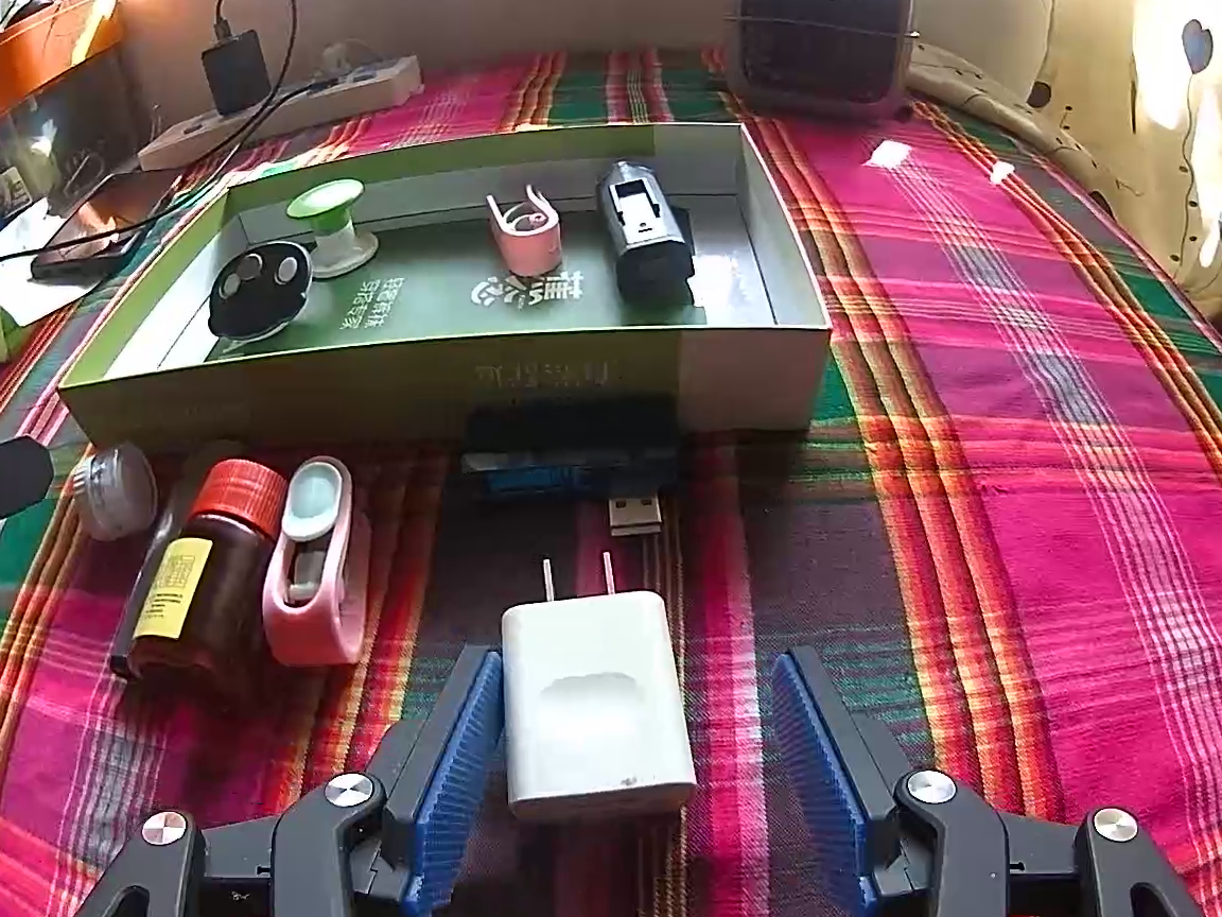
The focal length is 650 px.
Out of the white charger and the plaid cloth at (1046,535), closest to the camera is the white charger.
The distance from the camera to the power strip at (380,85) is 39.1 cm.
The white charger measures 3.1 cm across.
